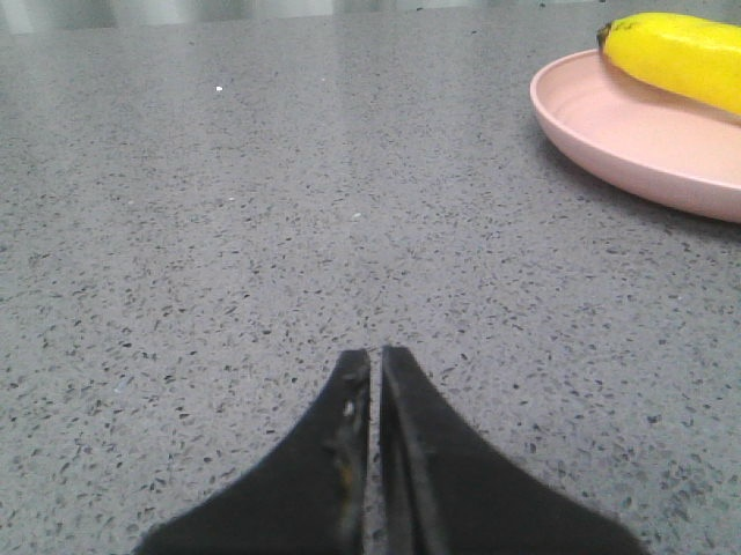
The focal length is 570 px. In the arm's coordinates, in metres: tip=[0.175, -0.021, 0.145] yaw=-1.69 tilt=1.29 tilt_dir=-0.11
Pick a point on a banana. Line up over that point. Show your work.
Banana: pixel (677, 53)
Where the gripper would land: (365, 525)
Offset right in the image ≈ 0.171 m
Offset up in the image ≈ 0.249 m
Image right, in the arm's axes = (cos(yaw), sin(yaw)) = (cos(-1.69), sin(-1.69)) = (-0.119, -0.993)
Image up, in the arm's axes = (-sin(yaw), cos(yaw)) = (0.993, -0.119)
Move = offset right × image right + offset up × image up = 0.171 × (-0.119, -0.993) + 0.249 × (0.993, -0.119) = (0.227, -0.199) m
Goal = tip + move = (0.175, -0.021) + (0.227, -0.199) = (0.402, -0.220) m
Length of the move = √(0.227² + (-0.199)²) = 0.302 m
Lined up already (within 0.02 m)? 0.302 ≥ 0.02, so no
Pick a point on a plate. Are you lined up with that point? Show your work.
Plate: pixel (625, 127)
Where the gripper would land: (365, 525)
Offset right in the image ≈ 0.147 m
Offset up in the image ≈ 0.235 m
Image right, in the arm's axes = (cos(yaw), sin(yaw)) = (cos(-1.69), sin(-1.69)) = (-0.119, -0.993)
Image up, in the arm's axes = (-sin(yaw), cos(yaw)) = (0.993, -0.119)
Move = offset right × image right + offset up × image up = 0.147 × (-0.119, -0.993) + 0.235 × (0.993, -0.119) = (0.216, -0.174) m
Goal = tip + move = (0.175, -0.021) + (0.216, -0.174) = (0.391, -0.195) m
Length of the move = √(0.216² + (-0.174)²) = 0.277 m
Lined up (within 0.02 m)? 0.277 ≥ 0.02, so no
